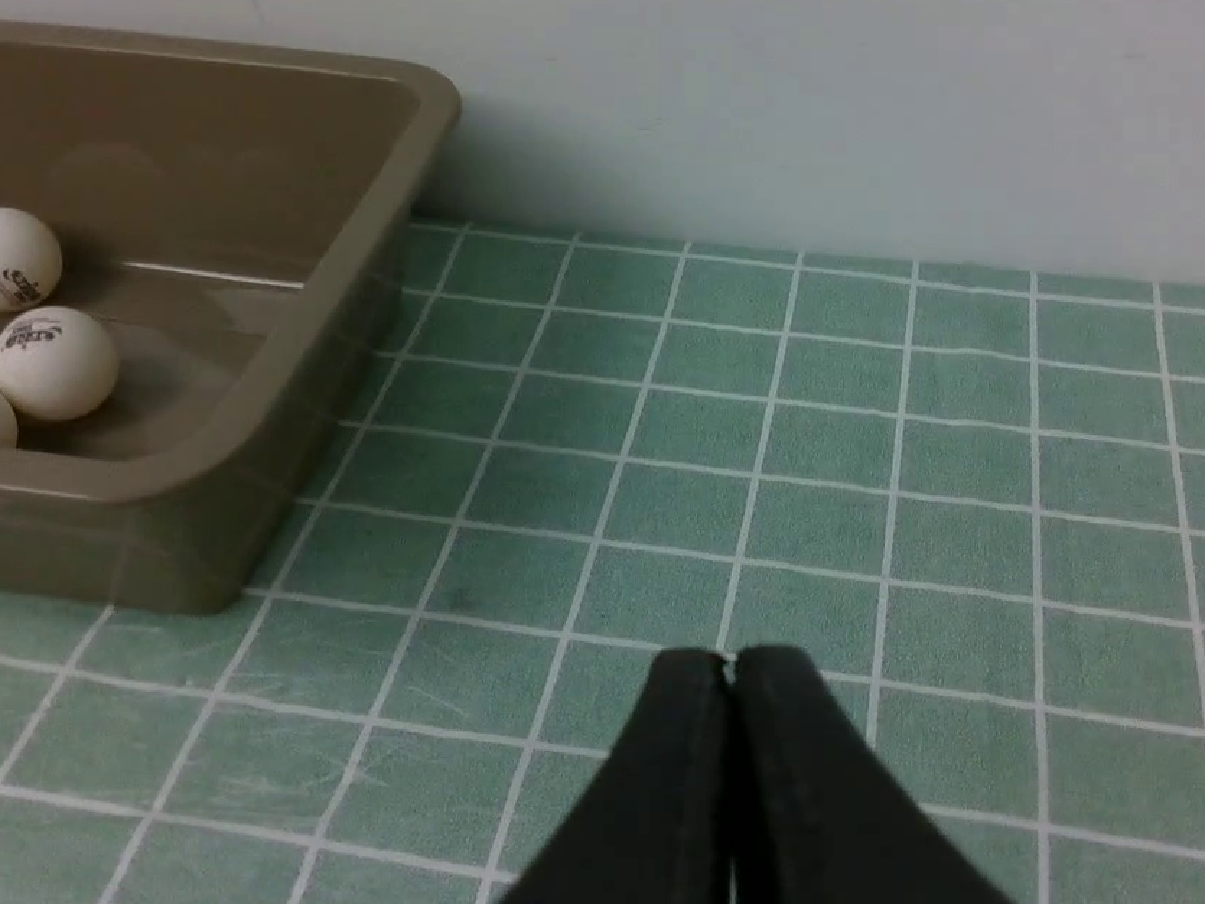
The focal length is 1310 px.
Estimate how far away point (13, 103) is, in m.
0.50
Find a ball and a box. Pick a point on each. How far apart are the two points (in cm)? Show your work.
Ball: pixel (3, 244), depth: about 49.3 cm
Box: pixel (215, 162), depth: about 50.8 cm
Offset across the image: about 8.1 cm
Depth offset = 50.8 - 49.3 = 1.5 cm
Total distance = sqrt(offset across the image^2 + depth offset^2) = sqrt(8.1^2 + 1.5^2) = 8.2 cm
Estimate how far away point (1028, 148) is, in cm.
50.9
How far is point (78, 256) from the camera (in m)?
0.54
